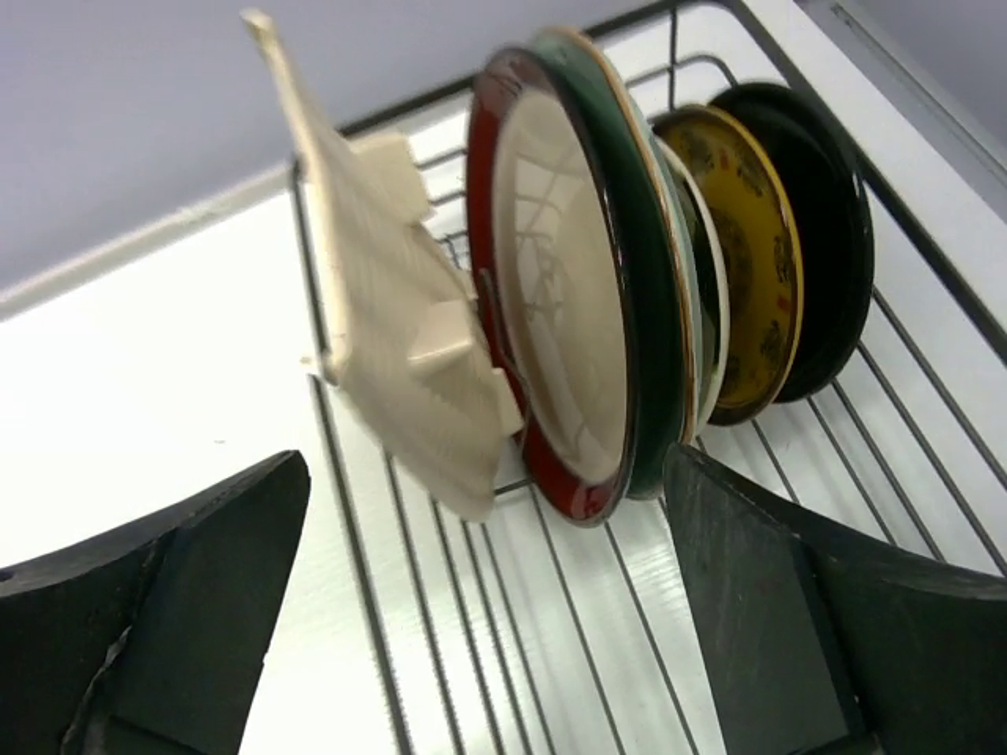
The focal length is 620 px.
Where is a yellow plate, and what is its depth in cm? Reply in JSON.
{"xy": [732, 169], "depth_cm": 26.9}
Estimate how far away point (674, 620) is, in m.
0.309
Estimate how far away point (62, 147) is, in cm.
42.8
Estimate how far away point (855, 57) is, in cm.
43.8
